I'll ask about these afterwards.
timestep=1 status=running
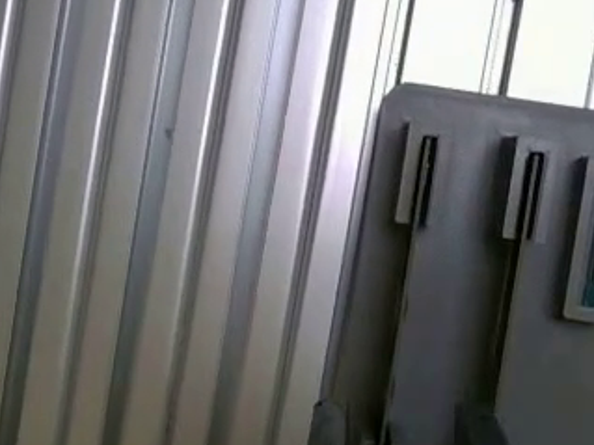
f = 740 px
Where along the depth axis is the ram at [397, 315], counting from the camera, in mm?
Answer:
265
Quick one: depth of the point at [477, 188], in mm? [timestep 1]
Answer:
263
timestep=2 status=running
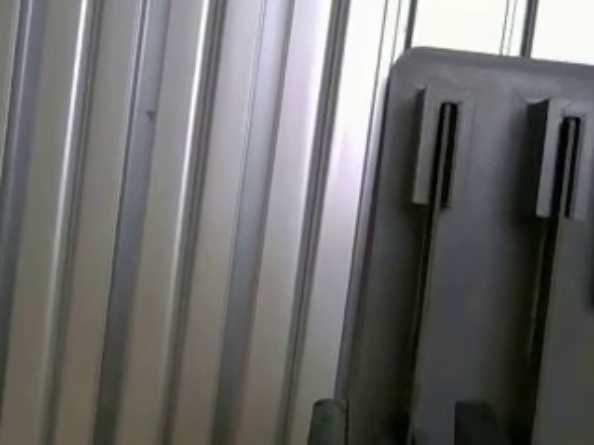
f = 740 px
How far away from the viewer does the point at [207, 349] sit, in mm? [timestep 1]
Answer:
281
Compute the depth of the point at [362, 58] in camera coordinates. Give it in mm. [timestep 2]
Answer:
241
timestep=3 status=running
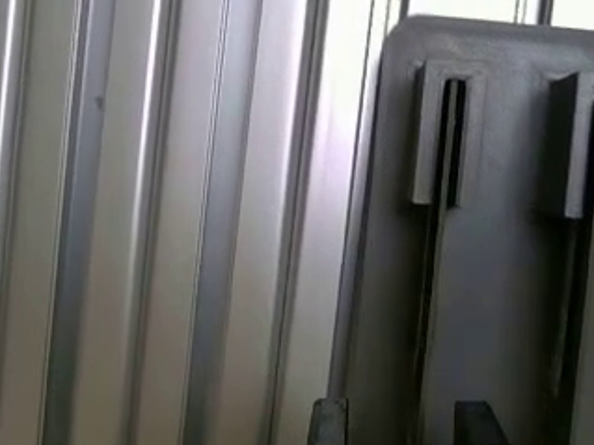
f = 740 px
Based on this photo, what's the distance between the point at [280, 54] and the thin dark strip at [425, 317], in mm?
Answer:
82
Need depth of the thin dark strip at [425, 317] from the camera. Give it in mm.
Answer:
195
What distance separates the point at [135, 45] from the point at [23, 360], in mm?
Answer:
94
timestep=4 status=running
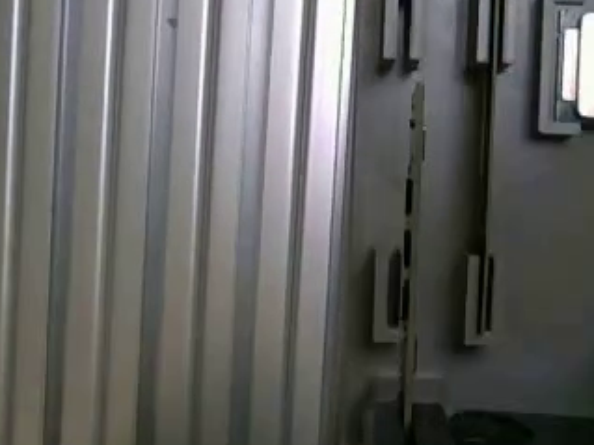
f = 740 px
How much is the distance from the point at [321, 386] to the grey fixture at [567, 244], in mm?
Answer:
120
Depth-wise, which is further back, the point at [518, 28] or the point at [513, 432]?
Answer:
point at [518, 28]
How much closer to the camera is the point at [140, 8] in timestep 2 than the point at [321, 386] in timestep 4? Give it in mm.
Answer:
72
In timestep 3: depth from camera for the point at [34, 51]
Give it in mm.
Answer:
208
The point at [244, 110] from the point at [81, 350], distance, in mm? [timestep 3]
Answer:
82
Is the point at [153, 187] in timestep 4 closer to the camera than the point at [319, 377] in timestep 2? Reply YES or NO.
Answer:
NO
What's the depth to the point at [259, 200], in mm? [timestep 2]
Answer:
249
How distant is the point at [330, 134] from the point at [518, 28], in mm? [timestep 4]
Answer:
89
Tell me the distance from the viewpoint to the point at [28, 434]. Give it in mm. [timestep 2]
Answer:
254
